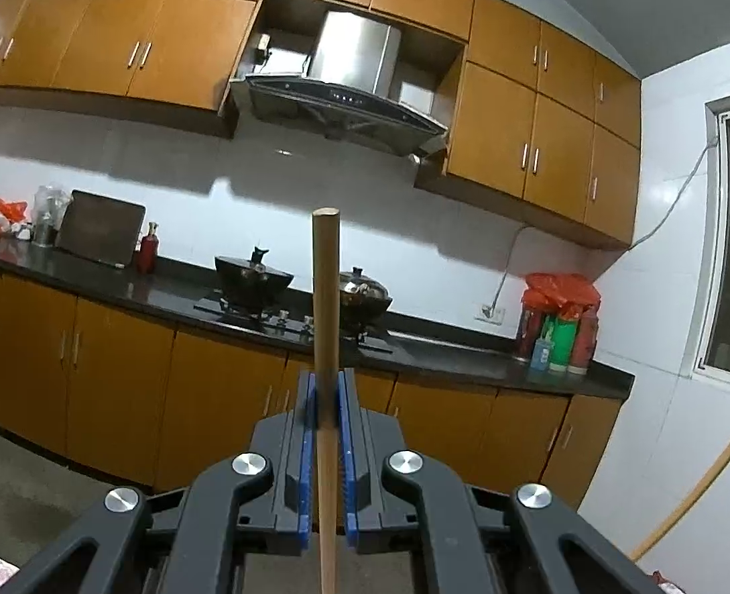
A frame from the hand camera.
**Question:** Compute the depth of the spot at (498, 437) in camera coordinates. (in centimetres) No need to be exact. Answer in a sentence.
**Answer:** Relative to the camera, the spot at (498, 437) sits at a depth of 152cm.

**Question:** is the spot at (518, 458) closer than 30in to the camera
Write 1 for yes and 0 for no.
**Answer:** 0

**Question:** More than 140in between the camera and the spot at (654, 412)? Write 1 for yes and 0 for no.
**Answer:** 0

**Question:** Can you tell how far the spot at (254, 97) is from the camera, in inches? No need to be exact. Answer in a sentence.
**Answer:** From the lens, the spot at (254, 97) is about 58in away.

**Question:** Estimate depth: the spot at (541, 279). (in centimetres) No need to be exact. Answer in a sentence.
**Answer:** From the viewpoint of this photo, the spot at (541, 279) is 203cm away.

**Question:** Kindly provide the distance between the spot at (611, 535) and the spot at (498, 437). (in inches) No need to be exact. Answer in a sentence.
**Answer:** The direct distance between the spot at (611, 535) and the spot at (498, 437) works out to 33in.

